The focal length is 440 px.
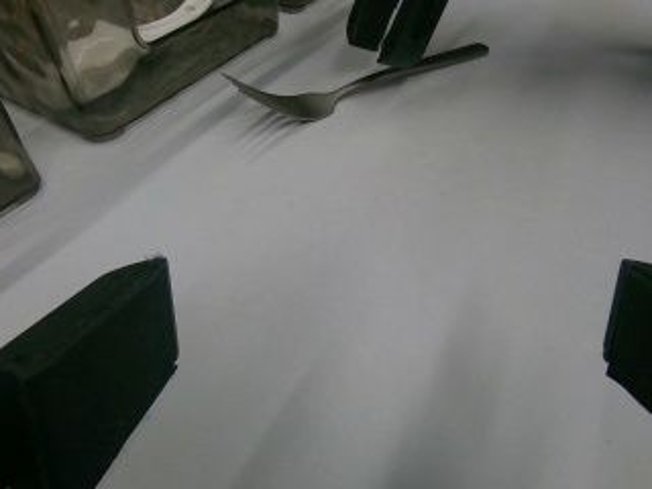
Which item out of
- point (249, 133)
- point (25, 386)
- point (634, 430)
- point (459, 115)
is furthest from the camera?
point (459, 115)

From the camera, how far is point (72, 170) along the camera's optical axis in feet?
0.644

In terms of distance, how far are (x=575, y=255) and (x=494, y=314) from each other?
2.08 inches

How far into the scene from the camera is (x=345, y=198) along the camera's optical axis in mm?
195

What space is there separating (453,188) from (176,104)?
146 millimetres

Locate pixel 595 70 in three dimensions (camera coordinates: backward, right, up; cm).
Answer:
(-29.0, 18.4, 11.9)

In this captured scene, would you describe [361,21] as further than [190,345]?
Yes

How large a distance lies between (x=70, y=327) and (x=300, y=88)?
0.209 m

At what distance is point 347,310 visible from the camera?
15.9 centimetres

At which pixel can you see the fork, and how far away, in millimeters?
(327, 98), 241 millimeters

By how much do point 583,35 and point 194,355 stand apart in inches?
13.98

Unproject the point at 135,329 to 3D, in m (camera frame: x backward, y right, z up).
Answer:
(-0.076, -0.032, -0.014)

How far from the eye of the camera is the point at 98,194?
188 mm

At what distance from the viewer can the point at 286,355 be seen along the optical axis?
14.6cm

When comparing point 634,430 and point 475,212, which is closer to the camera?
point 634,430

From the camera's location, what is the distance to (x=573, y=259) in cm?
18.0

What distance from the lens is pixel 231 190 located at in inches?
7.62

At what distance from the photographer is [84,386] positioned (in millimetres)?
66
